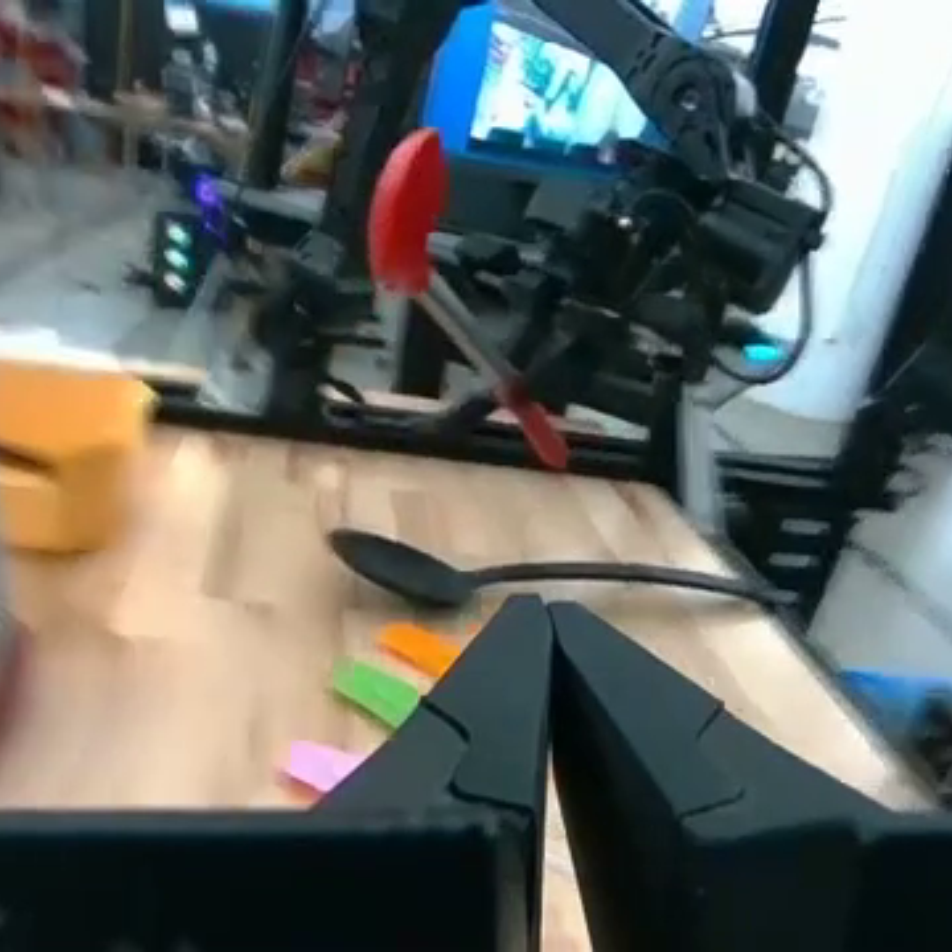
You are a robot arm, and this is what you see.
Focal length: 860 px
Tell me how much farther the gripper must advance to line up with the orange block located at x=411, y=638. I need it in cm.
28.0 cm
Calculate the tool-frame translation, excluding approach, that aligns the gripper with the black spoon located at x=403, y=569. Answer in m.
left by 0.046 m; down by 0.145 m
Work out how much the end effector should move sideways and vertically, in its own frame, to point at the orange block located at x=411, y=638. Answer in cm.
left by 4.0 cm; down by 16.3 cm
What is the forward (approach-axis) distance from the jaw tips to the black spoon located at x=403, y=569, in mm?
321 mm
